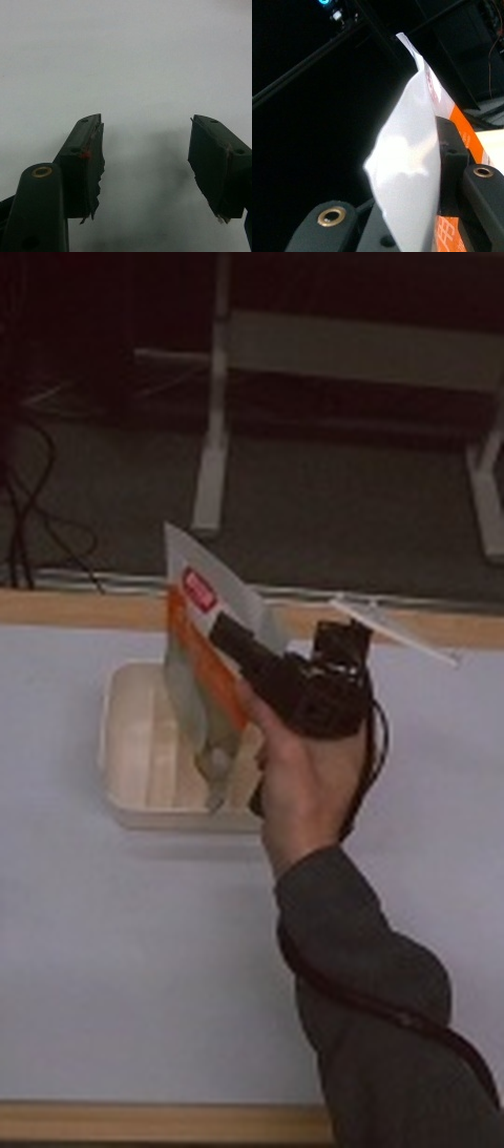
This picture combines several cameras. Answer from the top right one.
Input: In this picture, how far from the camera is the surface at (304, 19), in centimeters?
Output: Looks like 115.0 cm.
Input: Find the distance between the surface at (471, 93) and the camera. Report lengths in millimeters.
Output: It's roughly 1597 mm from the lens.
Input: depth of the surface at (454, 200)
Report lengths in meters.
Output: That's 0.079 m.
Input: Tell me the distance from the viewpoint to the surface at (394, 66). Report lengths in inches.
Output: 53.5 in from the camera.
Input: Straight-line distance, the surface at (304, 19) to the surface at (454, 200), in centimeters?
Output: Looks like 125.7 cm.
